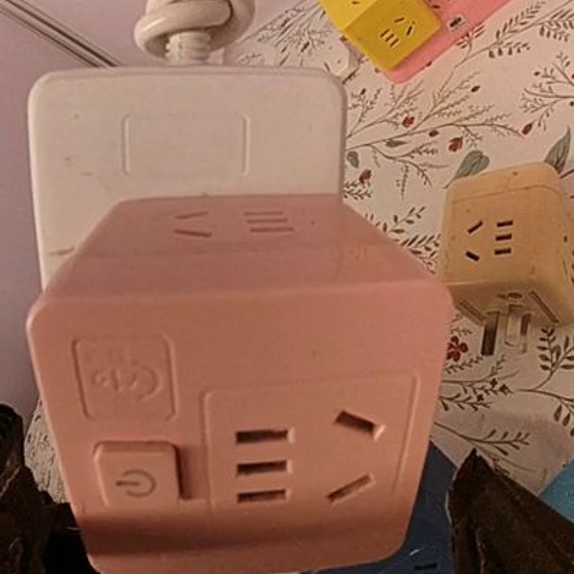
Question: Were the pink adapter near (240, 351) and the beige adapter near (508, 264) swapped, would the camera then see the beige adapter near (508, 264) to the right or left of the pink adapter near (240, 351)?
Answer: Left

Question: If the beige adapter near (508, 264) were pushed toward the left edge of the photo, would it get horizontally farther from the pink adapter near (240, 351)?
Answer: No

